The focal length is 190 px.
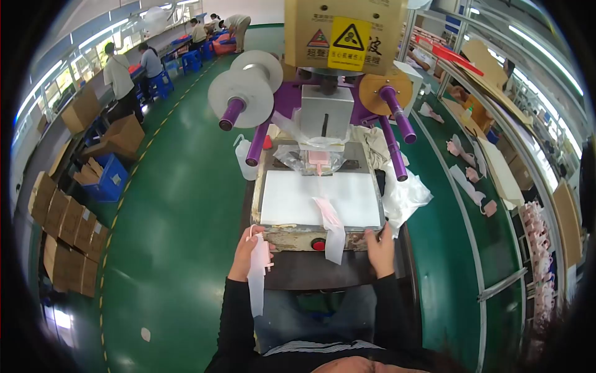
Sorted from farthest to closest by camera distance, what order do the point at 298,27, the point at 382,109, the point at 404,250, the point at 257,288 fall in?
the point at 404,250
the point at 382,109
the point at 257,288
the point at 298,27

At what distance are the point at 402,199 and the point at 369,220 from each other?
6.87 inches

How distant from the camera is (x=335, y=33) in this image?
0.650 ft

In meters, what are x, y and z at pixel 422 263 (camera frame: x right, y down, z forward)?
(0.359, 0.240, 0.460)

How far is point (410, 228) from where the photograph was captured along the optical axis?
0.539m

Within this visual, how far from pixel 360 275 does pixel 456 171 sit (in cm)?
64.2

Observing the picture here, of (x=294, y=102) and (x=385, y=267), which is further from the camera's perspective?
(x=294, y=102)

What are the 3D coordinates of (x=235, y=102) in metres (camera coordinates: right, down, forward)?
(-0.136, -0.162, 0.340)

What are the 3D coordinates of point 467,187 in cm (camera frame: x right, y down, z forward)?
(72.3, 1.3, 61.4)

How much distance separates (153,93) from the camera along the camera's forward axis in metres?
2.399

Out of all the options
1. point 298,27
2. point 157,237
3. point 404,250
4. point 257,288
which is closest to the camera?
point 298,27

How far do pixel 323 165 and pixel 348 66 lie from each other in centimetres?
37.3

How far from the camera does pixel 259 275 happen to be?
1.393 ft

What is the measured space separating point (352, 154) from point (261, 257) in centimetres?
45.8

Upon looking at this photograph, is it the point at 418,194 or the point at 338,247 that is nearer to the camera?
the point at 338,247

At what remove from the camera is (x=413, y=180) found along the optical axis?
0.625m

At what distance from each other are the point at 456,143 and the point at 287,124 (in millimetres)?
933

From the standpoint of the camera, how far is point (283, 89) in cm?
50.9

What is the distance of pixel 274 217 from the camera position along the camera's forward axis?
523 mm

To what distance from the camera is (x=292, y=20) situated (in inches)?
7.32

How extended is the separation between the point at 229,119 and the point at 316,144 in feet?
0.794

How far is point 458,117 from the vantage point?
3.219 feet

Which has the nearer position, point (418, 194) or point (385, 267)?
point (385, 267)
